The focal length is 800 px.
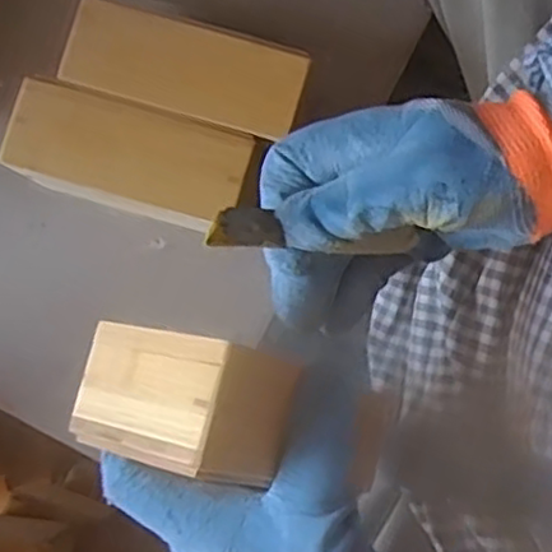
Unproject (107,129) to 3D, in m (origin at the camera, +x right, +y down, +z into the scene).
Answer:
(-0.085, -0.075, 0.412)

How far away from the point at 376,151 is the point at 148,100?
14.6 cm

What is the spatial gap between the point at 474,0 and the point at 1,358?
1.125ft

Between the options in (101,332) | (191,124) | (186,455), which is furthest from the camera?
(191,124)

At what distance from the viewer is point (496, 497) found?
0.417m

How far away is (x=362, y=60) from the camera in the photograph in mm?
483

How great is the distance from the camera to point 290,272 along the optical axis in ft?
1.123

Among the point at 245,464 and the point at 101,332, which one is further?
the point at 101,332

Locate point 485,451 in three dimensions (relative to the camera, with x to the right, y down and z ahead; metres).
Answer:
(0.112, 0.094, 0.425)

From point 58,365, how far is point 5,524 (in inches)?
5.30

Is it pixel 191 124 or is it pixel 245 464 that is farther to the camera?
pixel 191 124

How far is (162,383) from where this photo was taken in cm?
31.4

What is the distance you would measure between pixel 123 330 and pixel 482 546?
0.222 m

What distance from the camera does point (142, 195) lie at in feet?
1.345

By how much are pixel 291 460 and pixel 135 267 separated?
20.1 centimetres

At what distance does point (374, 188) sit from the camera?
0.311 meters

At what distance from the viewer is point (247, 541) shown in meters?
0.324

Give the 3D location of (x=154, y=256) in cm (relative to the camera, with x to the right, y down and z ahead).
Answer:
(-7.2, -1.2, 48.6)

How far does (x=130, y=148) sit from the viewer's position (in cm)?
41.1

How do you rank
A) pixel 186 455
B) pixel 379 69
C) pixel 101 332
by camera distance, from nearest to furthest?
1. pixel 186 455
2. pixel 101 332
3. pixel 379 69

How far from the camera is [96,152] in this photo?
40.9cm

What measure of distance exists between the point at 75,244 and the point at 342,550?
26.4cm

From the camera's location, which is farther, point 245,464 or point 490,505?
point 490,505
